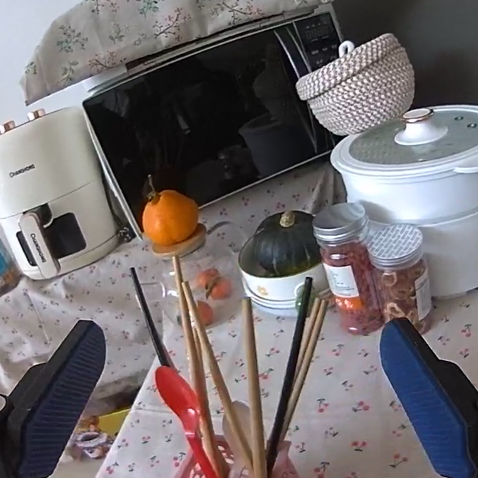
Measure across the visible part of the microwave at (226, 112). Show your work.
Actual size ≈ 25.8 cm
Endpoints: (196, 41), (256, 183)
Size in the image = √((256 - 196)² + (183 - 41)²) = 154 px
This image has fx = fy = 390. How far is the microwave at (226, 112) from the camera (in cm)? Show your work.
Depth = focal length · actual size / size in the image = 390 · 25.8 / 154 = 65.3 cm
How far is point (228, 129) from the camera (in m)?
0.62
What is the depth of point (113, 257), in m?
0.69
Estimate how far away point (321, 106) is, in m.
0.51
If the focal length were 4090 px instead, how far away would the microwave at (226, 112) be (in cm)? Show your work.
Depth = focal length · actual size / size in the image = 4090 · 25.8 / 154 = 685.2 cm
